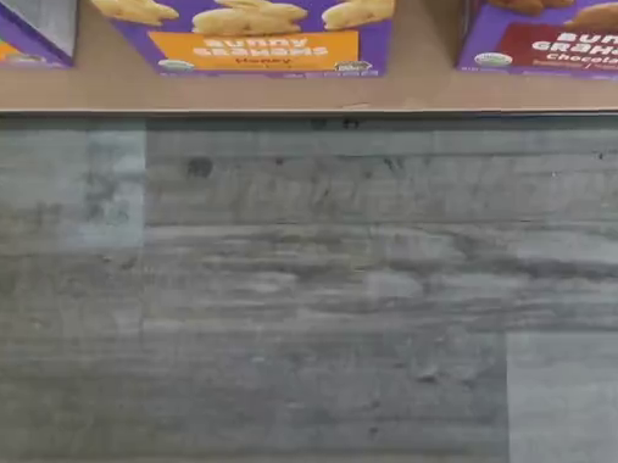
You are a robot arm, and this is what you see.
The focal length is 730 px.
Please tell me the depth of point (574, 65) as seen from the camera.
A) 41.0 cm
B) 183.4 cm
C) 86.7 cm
A) 41.0 cm
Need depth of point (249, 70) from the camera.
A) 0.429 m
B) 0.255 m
A) 0.429 m
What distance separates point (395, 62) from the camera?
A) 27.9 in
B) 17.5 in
B) 17.5 in
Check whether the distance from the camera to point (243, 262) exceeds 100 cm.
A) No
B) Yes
A) No
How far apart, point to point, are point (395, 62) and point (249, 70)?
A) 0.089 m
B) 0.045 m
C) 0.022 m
A) 0.089 m
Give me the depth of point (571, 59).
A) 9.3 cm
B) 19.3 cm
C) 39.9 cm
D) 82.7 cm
C) 39.9 cm
